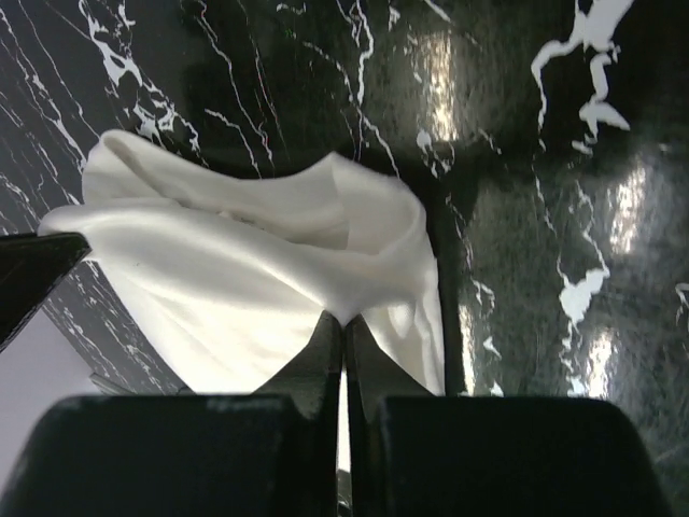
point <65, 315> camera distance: 0.59 meters
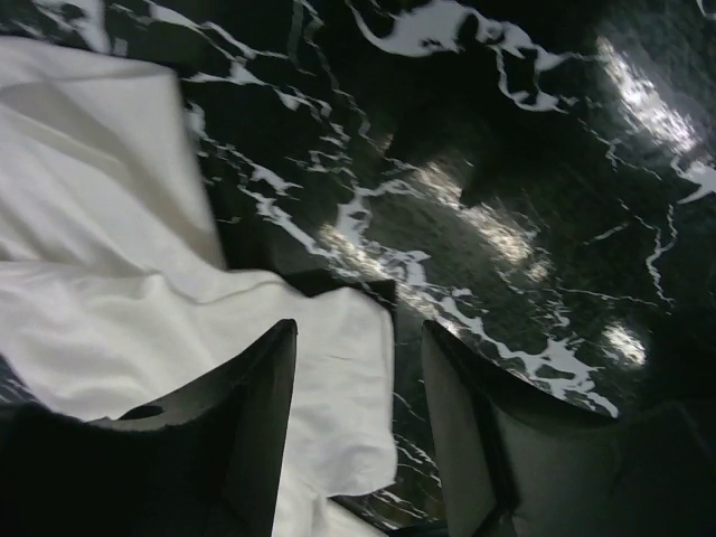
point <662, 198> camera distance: 0.14 meters
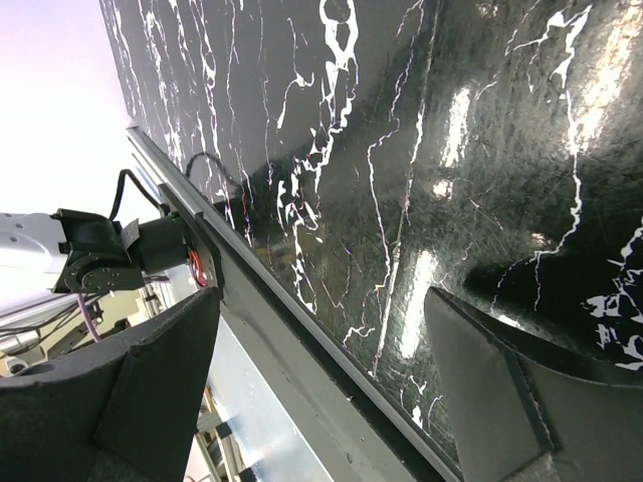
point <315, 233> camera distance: 0.23 meters
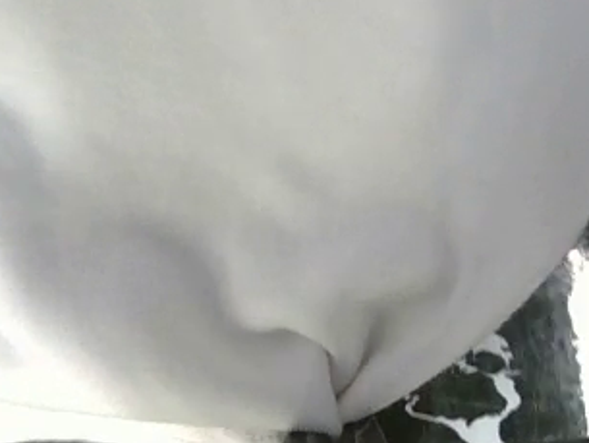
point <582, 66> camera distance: 0.10 meters
